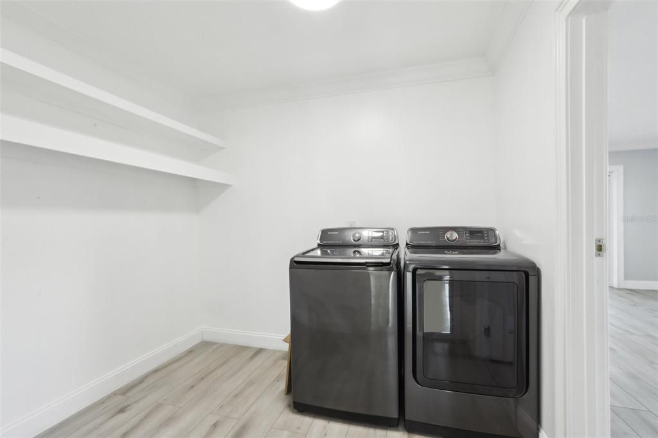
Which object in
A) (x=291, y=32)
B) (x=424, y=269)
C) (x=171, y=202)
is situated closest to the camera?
(x=424, y=269)

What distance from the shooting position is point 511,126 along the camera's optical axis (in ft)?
5.79

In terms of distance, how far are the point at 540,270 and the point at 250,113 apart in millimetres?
2511

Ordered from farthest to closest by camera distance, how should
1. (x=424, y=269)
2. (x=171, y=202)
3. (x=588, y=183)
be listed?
(x=171, y=202), (x=424, y=269), (x=588, y=183)

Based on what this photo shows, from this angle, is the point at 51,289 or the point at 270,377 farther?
the point at 270,377

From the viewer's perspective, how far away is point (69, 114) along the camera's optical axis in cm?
179

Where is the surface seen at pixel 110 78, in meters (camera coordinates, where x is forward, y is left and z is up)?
(2.07, 1.57, 1.02)

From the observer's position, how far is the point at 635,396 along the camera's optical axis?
1799mm

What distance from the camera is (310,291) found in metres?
1.68

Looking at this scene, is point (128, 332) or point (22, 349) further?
point (128, 332)

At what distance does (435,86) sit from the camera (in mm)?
2266

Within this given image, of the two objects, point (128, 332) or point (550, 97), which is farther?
point (128, 332)

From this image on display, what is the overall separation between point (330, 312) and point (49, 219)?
5.68 feet

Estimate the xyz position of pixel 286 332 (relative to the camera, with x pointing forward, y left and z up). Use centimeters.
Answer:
(260, 38, -103)

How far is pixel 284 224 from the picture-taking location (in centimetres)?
259

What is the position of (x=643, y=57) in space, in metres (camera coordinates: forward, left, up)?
(2.06, -2.26, 1.16)

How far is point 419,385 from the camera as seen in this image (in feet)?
5.10

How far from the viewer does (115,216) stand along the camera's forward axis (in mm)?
2057

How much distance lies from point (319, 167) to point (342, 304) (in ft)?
4.27

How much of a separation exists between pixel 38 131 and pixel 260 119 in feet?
5.17

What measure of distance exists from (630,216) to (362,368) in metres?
5.59

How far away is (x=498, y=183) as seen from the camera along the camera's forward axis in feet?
6.87

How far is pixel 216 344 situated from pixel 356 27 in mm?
2864
